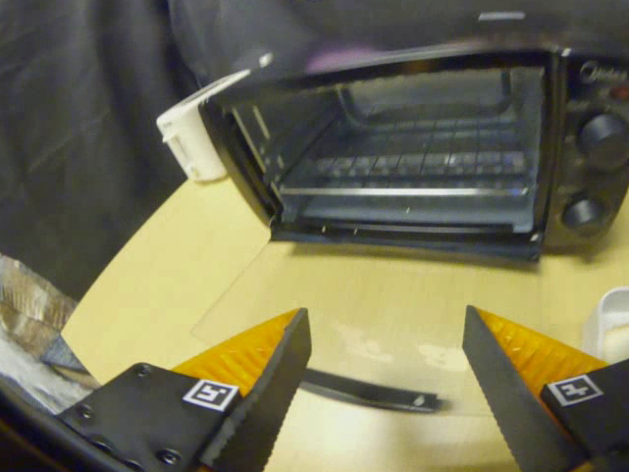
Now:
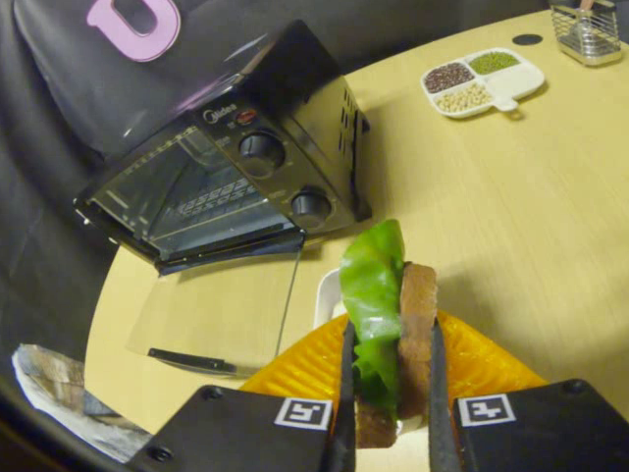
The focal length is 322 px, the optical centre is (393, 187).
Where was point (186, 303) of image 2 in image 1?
[303, 287]
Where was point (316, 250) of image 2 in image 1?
[533, 265]
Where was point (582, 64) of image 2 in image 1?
out of view
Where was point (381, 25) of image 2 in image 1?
hidden
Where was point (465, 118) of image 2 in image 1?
out of view
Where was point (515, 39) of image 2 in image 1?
out of view
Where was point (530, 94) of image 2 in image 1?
out of view
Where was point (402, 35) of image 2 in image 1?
hidden
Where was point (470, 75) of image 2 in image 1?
out of view
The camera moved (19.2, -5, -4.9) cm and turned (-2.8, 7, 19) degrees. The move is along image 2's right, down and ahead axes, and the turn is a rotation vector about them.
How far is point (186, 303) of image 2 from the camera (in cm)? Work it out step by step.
Match in image 1: (303, 287)
Lens distortion: too large to triangulate
Depth by eye ≈ 35.1 cm
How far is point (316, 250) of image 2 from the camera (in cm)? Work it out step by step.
Match in image 1: (533, 265)
Lens distortion: too large to triangulate
Depth by eye ≈ 32.8 cm
